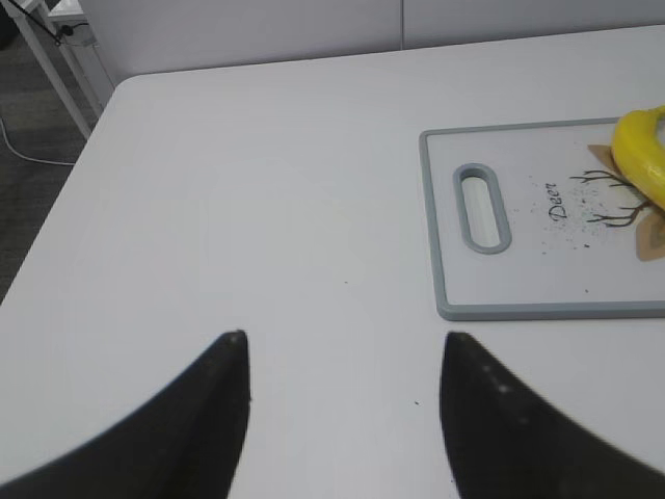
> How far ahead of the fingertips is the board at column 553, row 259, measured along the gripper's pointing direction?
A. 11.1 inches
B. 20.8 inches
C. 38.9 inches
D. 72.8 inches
A
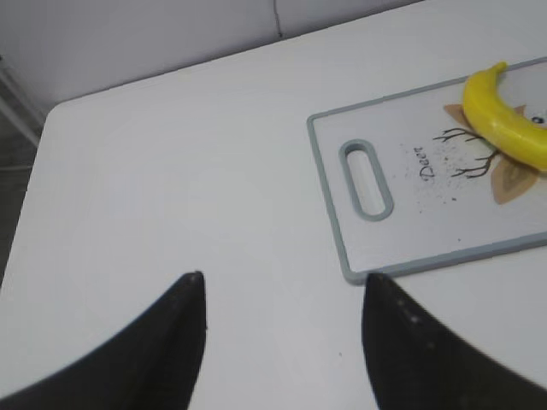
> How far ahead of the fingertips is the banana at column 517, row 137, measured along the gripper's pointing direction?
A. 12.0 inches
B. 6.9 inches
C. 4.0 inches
A
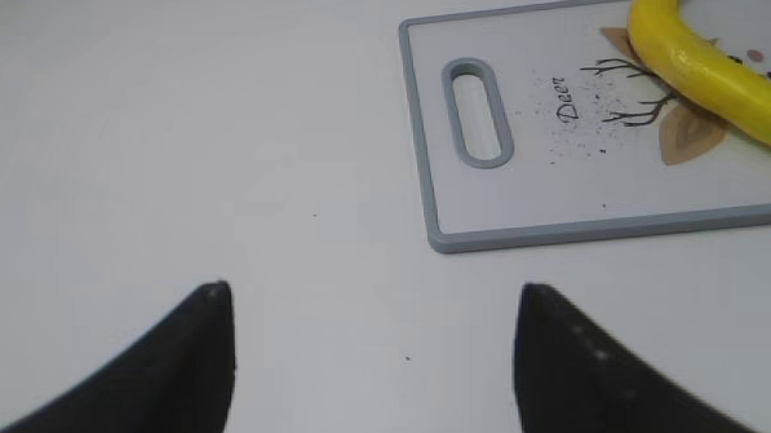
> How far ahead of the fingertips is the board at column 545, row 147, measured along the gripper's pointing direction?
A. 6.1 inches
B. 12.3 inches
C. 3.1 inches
B
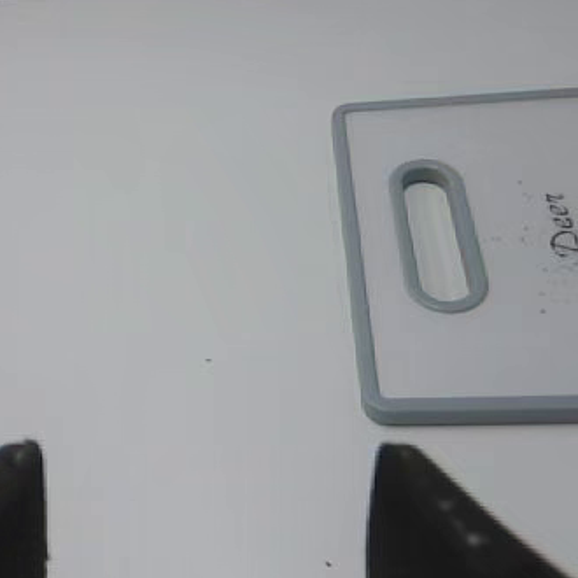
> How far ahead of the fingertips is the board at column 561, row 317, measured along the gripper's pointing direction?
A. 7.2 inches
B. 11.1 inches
B
